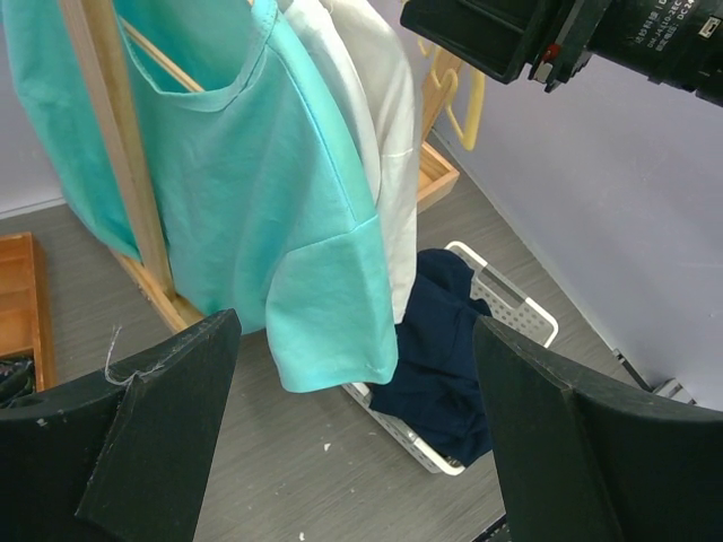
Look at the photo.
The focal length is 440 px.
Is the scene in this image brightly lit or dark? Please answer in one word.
Bright
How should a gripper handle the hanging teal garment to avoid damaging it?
It should pinch the fabric gently and move slowly so that the material does not stretch or snag.
Let me know the depth of the spot at (218, 349). Answer in cm. Number only.
12.9
how far is it the navy garment at (446, 349) to the spot at (193, 351)
Answer in cm. Number only.
41.1
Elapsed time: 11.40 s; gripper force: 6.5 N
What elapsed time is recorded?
The recorded elapsed time is 11.40 s.
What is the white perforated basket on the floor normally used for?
Holding or carrying laundry
Q: distance between the white t-shirt at (384, 123) and the white basket at (510, 299)? Answer in cm. Number only.
47.9
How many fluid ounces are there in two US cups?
There are 16 US fluid ounces in two US cups.
